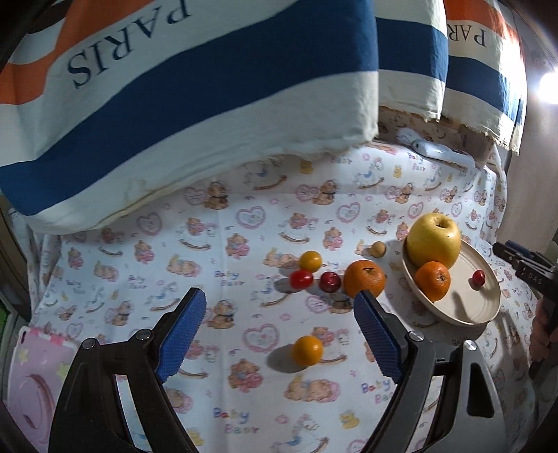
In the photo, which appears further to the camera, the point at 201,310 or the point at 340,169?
the point at 340,169

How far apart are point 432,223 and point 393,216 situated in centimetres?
7.3

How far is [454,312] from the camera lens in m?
0.19

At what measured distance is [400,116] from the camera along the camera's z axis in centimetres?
33.1

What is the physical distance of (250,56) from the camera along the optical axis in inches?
4.40

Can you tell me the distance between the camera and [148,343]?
6.2cm

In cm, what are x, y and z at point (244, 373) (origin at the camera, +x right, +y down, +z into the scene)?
(-3.0, 12.8, 16.2)

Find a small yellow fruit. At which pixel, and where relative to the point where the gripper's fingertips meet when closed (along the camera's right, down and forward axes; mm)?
(310, 260), offset (40, -1, 121)

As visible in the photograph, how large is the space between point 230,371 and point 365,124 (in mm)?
224

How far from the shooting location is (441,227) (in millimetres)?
233

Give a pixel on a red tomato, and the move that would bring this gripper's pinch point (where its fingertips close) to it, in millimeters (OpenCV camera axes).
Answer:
(301, 278), offset (27, 17, 107)

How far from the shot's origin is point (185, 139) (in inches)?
5.67

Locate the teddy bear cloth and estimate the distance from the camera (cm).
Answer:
(244, 216), 26.0 cm

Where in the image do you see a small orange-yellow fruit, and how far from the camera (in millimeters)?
(307,350), 162 millimeters

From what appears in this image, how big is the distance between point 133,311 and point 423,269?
1.151 ft

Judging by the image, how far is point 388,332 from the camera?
7.1cm

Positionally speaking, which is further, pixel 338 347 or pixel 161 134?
pixel 338 347

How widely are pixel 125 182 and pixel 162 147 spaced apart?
4.7 cm

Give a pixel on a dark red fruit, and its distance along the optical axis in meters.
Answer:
[330, 281], 0.232 meters

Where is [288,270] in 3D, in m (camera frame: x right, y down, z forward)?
(0.014, 0.049, 0.270)

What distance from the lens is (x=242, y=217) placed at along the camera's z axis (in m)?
0.26

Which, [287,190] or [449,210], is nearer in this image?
[287,190]
